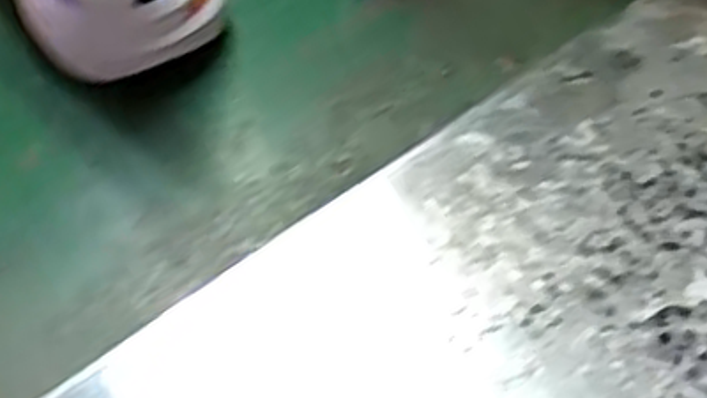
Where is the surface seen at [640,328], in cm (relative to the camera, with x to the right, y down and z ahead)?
(9.4, 4.2, 36.0)

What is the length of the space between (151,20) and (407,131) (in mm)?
114

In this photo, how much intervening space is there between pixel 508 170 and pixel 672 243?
6.4 centimetres

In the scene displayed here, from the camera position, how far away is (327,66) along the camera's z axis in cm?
47.8

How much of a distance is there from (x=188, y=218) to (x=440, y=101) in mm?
117

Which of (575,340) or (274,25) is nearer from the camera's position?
(575,340)

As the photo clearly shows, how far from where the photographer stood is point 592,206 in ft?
1.293

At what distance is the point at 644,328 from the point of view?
35.9cm

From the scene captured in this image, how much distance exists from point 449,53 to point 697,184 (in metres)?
0.129

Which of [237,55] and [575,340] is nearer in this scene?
[575,340]

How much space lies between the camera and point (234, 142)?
45.0cm

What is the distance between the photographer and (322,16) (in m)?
0.494

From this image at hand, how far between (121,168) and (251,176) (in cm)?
5.3

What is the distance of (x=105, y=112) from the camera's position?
46.1cm

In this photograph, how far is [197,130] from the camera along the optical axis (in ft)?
1.491

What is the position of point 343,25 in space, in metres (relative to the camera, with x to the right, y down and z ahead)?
(-0.004, -0.077, 0.492)

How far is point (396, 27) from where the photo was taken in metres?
0.491

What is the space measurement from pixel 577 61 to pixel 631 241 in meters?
0.086

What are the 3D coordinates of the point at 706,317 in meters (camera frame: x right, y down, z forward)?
(0.114, 0.038, 0.354)

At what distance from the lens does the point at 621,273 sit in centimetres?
37.7
